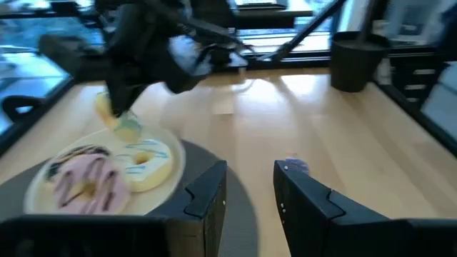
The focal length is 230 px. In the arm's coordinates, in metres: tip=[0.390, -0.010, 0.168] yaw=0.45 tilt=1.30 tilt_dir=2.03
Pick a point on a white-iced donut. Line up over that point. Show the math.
White-iced donut: at (143, 157)
Where the gripper would land: below the picture
Gap right in the picture ≈ -0.134 m
Gap up in the picture ≈ 0.159 m
Picture right, in the arm's axes = (cos(yaw), sin(yaw)) = (cos(0.45), sin(0.45)) = (0.900, 0.435)
Picture up, in the arm's axes = (-sin(yaw), cos(yaw)) = (-0.435, 0.900)
Move = gap right × picture right + gap up × picture up = -0.134 × (0.900, 0.435) + 0.159 × (-0.435, 0.900) = (-0.190, 0.085) m
New position = tip + move = (0.390, -0.010) + (-0.190, 0.085) = (0.200, 0.075) m
Distance to move = √((-0.190)² + 0.085²) = 0.208 m
Lined up before moving (within 0.02 m)? 0.208 ≥ 0.02, so no
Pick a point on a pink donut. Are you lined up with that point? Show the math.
Pink donut: at (91, 189)
Where the gripper would land: below the picture
Gap right in the picture ≈ -0.172 m
Gap up in the picture ≈ 0.094 m
Picture right, in the arm's axes = (cos(yaw), sin(yaw)) = (cos(0.45), sin(0.45)) = (0.900, 0.435)
Picture up, in the arm's axes = (-sin(yaw), cos(yaw)) = (-0.435, 0.900)
Move = gap right × picture right + gap up × picture up = -0.172 × (0.900, 0.435) + 0.094 × (-0.435, 0.900) = (-0.196, 0.010) m
New position = tip + move = (0.390, -0.010) + (-0.196, 0.010) = (0.194, 0.000) m
Distance to move = √((-0.196)² + 0.010²) = 0.196 m
Lined up (within 0.02 m)? 0.196 ≥ 0.02, so no
